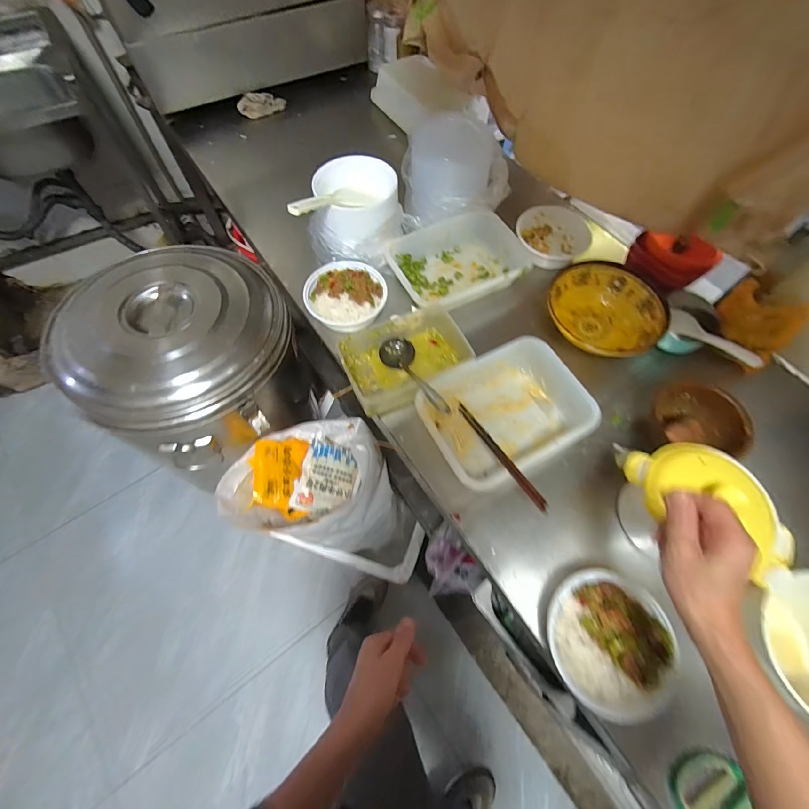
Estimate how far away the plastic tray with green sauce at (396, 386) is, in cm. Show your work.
Edge pixels: (352, 387), (466, 338)
Real size: about 23.8 cm
Size in pixels = sqrt((466 - 352)^2 + (387 - 338)^2) = 124 px
Focal length: about 370 px
Distance = focal length * real size / size in pixels = 370 * 23.8 / 124 = 71.0 cm
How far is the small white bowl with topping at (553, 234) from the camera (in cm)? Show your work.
Edge pixels: (516, 234), (591, 234)
Real size: about 18.1 cm
Size in pixels = 591 - 516 = 75 px
Distance = focal length * real size / size in pixels = 370 * 18.1 / 75 = 89.3 cm
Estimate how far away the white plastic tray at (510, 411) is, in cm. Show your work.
Edge pixels: (441, 453), (574, 374)
Real size: about 27.6 cm
Size in pixels = sqrt((574 - 441)^2 + (453 - 374)^2) = 155 px
Distance = focal length * real size / size in pixels = 370 * 27.6 / 155 = 65.9 cm
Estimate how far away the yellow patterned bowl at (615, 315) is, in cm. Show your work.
Edge pixels: (547, 309), (669, 310)
Real size: about 24.9 cm
Size in pixels = sqrt((669 - 547)^2 + (310 - 309)^2) = 122 px
Distance = focal length * real size / size in pixels = 370 * 24.9 / 122 = 75.5 cm
